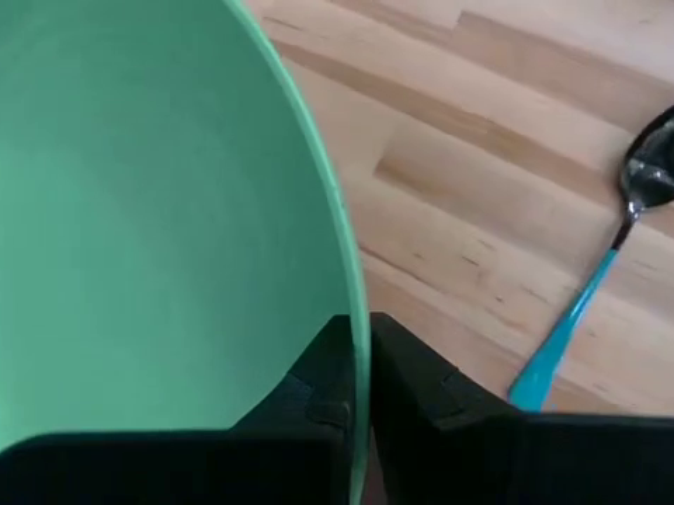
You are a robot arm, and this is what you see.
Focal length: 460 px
Give the depth of pixel x=632, y=206 relative to the camera.
A) 16 centimeters
B) 27 centimeters
B
Pixel x=37, y=25 and pixel x=530, y=326: how much farther off is the second one?
A) 14 centimeters
B) 23 centimeters
A
How much distance separates the camera from pixel x=597, y=191?
A) 28 centimeters
B) 14 centimeters
A
Camera-to-pixel x=284, y=361 range?
A) 13 centimeters
B) 27 centimeters
C) 3 centimeters
D) 6 centimeters
A
Which object, pixel x=398, y=205 or pixel x=131, y=73, has more distance to the camera?
A) pixel x=131, y=73
B) pixel x=398, y=205
B
Now find how far pixel x=131, y=73 is from pixel x=530, y=326.
A) 45 centimeters
B) 26 centimeters
B
What's the 3D distance pixel x=398, y=205 to pixel x=37, y=25?
A) 62 centimeters
B) 21 centimeters
C) 44 centimeters
D) 30 centimeters
B
